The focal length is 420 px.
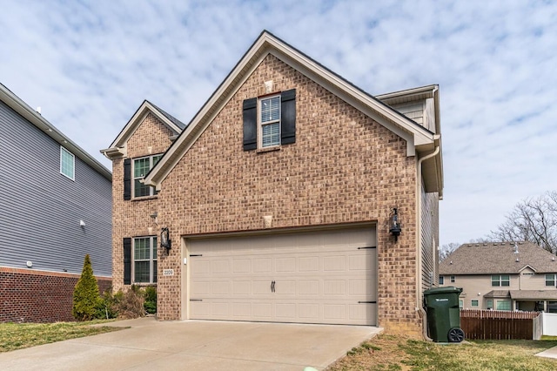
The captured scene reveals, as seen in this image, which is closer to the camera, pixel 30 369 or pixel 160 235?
pixel 30 369

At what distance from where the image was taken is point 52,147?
18.9m

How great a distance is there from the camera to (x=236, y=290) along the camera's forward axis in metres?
11.0

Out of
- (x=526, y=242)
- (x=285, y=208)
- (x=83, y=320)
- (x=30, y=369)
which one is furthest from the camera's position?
(x=526, y=242)

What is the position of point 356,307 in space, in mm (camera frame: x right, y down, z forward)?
(1775, 2787, 9617)

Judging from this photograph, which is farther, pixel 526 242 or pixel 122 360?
pixel 526 242

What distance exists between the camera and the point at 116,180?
17453 mm

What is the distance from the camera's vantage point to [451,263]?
42.7 metres

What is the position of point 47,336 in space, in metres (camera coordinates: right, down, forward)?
(-5.00, 3.27, 9.12)

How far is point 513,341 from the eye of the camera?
1263 cm

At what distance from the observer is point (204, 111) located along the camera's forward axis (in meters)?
11.7

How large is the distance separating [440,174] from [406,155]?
14.1 ft

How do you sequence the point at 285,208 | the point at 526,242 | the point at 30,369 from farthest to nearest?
the point at 526,242, the point at 285,208, the point at 30,369

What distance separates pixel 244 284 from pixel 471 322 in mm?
12085

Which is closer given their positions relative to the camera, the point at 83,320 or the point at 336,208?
the point at 336,208

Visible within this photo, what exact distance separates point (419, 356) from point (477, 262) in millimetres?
38831

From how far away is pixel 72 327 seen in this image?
10.9 metres

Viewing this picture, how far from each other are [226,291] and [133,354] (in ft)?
13.7

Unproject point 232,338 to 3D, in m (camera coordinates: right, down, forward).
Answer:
(-0.91, 3.03, 8.36)

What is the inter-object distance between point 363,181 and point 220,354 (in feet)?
16.1

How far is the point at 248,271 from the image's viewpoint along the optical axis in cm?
1095

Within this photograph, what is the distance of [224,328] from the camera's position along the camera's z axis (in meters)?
9.65

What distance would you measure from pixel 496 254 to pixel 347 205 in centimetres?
3790
